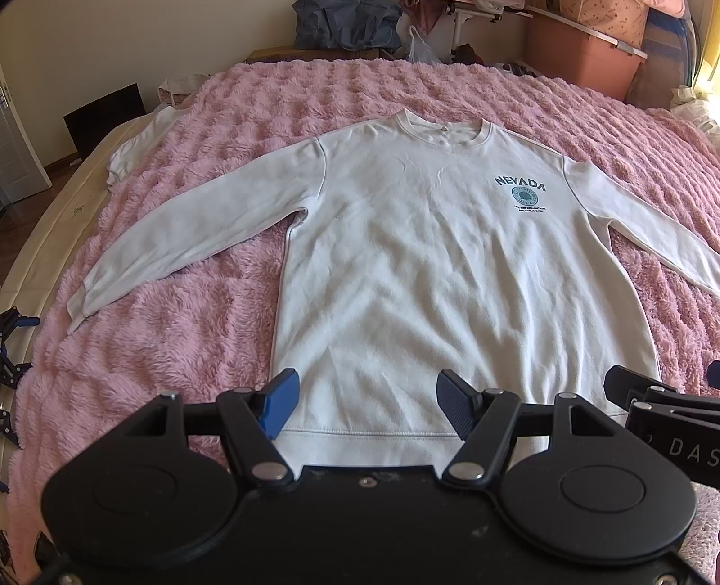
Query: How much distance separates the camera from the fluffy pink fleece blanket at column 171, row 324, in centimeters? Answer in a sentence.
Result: The depth of the fluffy pink fleece blanket at column 171, row 324 is 35.8 cm.
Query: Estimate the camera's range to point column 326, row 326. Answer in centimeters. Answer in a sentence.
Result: Point column 326, row 326 has a depth from the camera of 36.4 cm.
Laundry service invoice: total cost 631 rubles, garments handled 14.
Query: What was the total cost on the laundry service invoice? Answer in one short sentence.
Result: The total cost was 631 rubles.
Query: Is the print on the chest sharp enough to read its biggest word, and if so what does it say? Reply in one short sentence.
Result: Yes, the largest word is clear and reads NEVADA.
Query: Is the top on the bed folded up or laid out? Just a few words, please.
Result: Laid out flat, sleeves spread
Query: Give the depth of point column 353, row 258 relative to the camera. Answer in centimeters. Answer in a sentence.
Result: Point column 353, row 258 appears at a camera distance of 42.0 cm.
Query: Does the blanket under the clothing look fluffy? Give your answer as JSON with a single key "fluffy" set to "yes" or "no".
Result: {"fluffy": "yes"}
